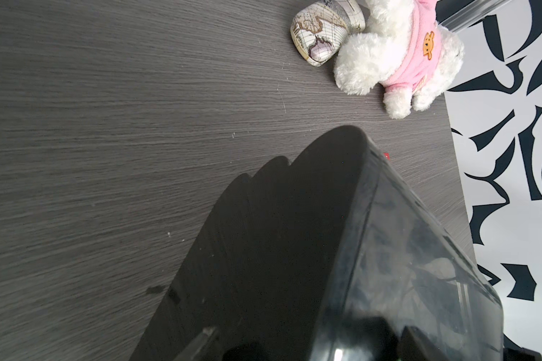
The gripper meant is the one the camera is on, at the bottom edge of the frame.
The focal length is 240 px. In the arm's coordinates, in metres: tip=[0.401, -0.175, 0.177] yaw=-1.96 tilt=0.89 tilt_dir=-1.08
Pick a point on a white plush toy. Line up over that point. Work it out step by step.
White plush toy: at (402, 56)
Where the gripper would land: (306, 342)
Gap right in the picture ~ 0.262 m
Gap up in the picture ~ 0.315 m
Picture right, in the arm's axes = (cos(yaw), sin(yaw)) = (cos(-1.96), sin(-1.96)) = (-0.379, -0.925)
Picture up, in the arm's axes = (-sin(yaw), cos(yaw)) = (0.925, -0.379)
Move = gap right * picture right + gap up * picture up = 0.262 * (-0.379, -0.925) + 0.315 * (0.925, -0.379) = (0.192, -0.362) m
Goal = tip + move = (0.401, -0.175) + (0.192, -0.362) = (0.593, -0.537) m
Length of the move = sqrt(0.192**2 + (-0.362)**2) = 0.410 m
Lined up before moving (within 0.02 m)? 0.410 >= 0.02, so no
